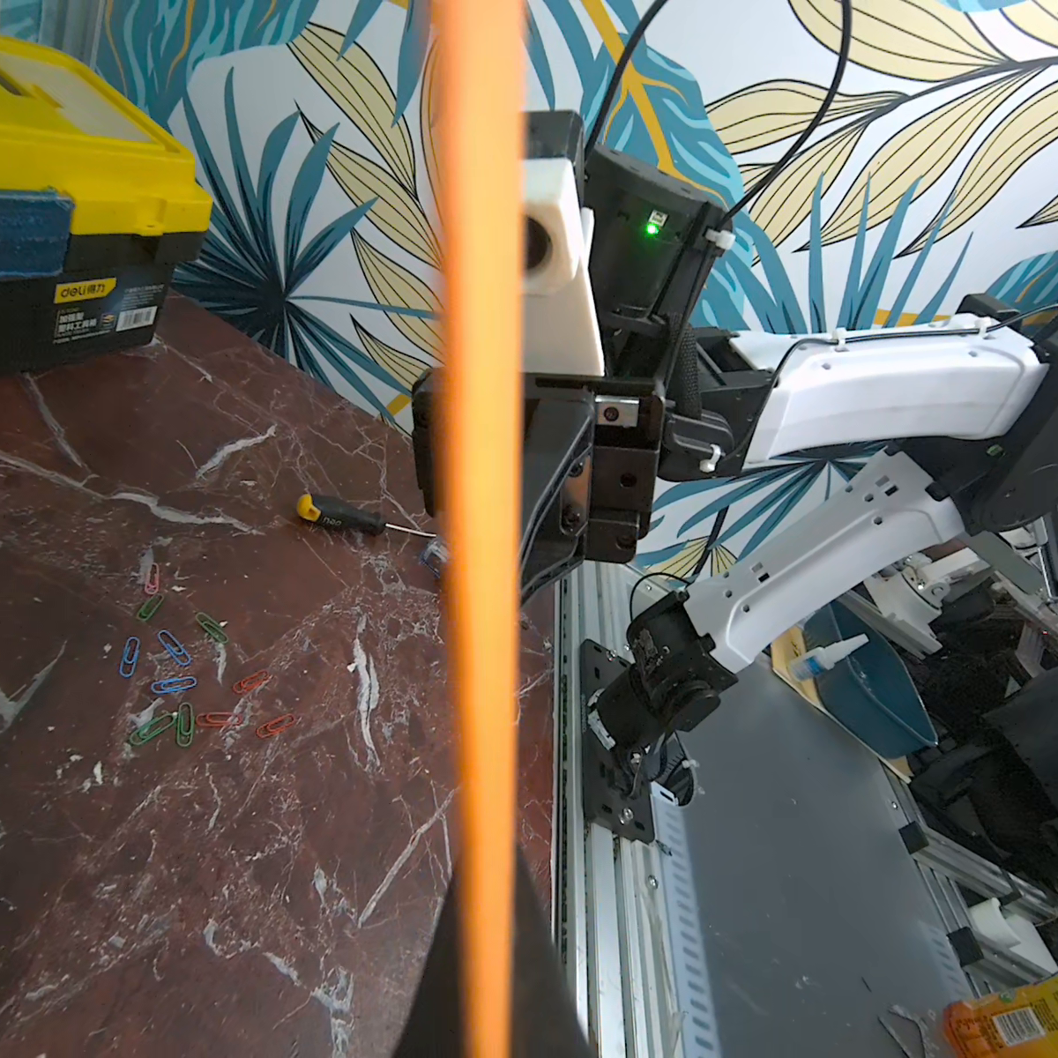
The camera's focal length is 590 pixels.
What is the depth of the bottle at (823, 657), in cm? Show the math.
True size ≈ 11.8 cm
Edge pixels: (790, 675), (865, 635)
Size in the image = √((865 - 790)² + (675 - 635)²) = 85 px
Distance from the camera = focal length · true size / size in the image = 590 · 11.8 / 85 = 81.9 cm
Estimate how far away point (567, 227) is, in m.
0.176
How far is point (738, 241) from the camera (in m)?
0.638
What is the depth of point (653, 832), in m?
0.521
